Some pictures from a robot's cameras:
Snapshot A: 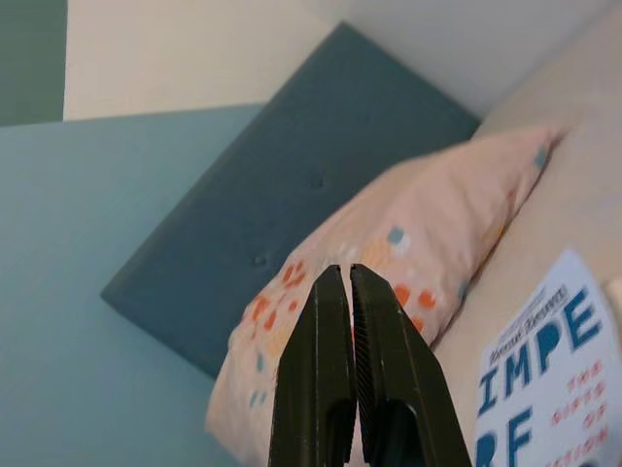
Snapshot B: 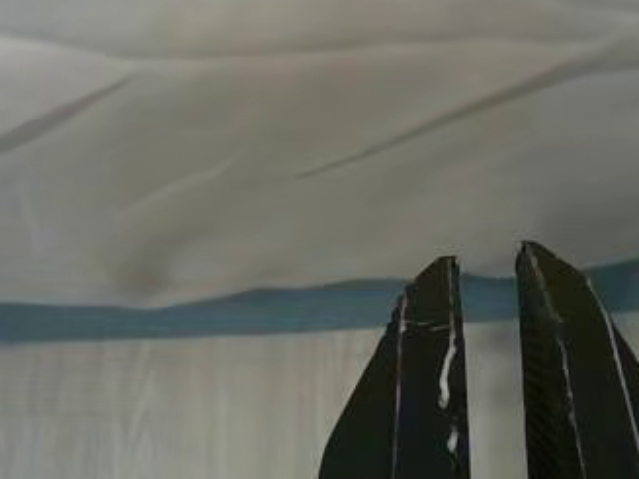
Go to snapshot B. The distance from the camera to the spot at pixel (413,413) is 3.1 inches.
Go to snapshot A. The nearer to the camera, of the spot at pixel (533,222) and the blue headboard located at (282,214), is the spot at pixel (533,222).
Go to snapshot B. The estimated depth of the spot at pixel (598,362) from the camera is 3.1 inches.
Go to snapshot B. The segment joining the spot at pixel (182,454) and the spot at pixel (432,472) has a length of 23.8 inches.
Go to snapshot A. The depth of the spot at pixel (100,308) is 31.9 inches.
